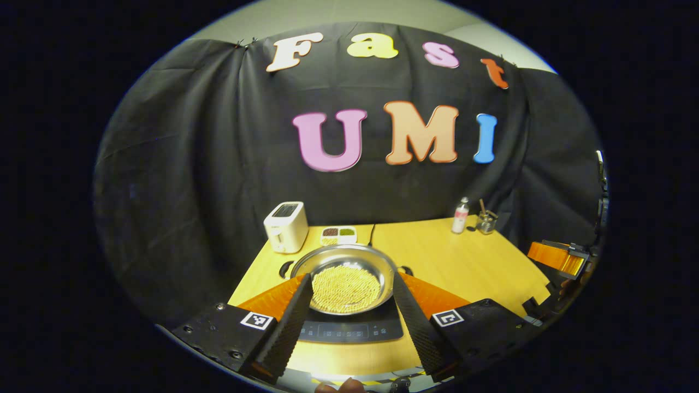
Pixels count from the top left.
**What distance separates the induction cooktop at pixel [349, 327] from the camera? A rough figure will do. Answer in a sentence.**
The induction cooktop at pixel [349, 327] appears at a camera distance of 28 centimeters.

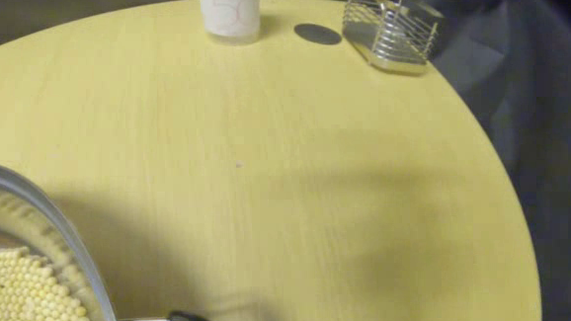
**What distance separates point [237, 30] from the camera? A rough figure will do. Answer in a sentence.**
Point [237, 30] appears at a camera distance of 32 centimeters.

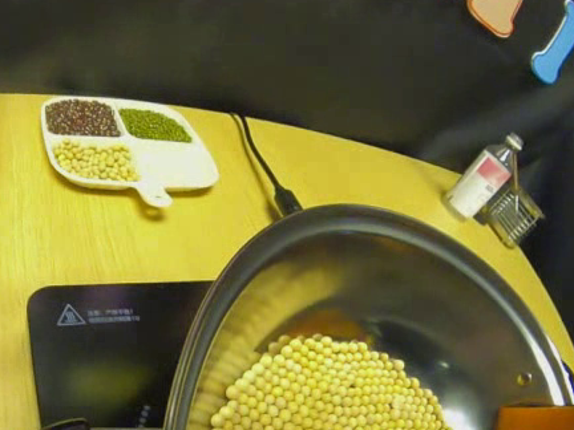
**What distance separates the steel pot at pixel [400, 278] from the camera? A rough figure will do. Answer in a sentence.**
The steel pot at pixel [400, 278] appears at a camera distance of 22 centimeters.

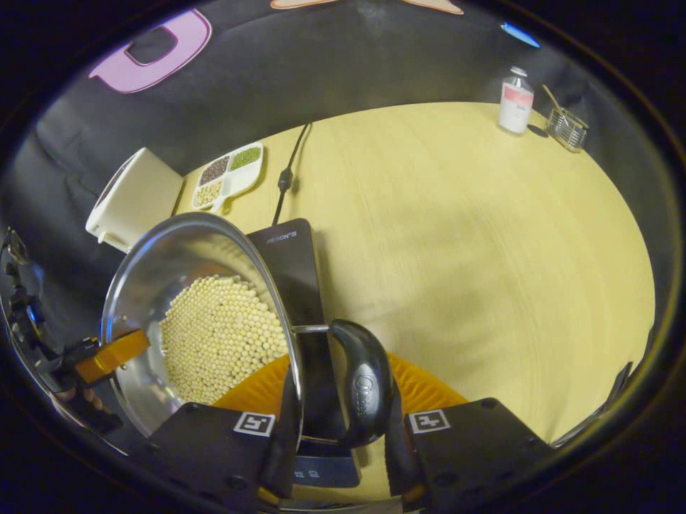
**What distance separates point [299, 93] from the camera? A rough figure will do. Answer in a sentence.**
Point [299, 93] appears at a camera distance of 34 centimeters.

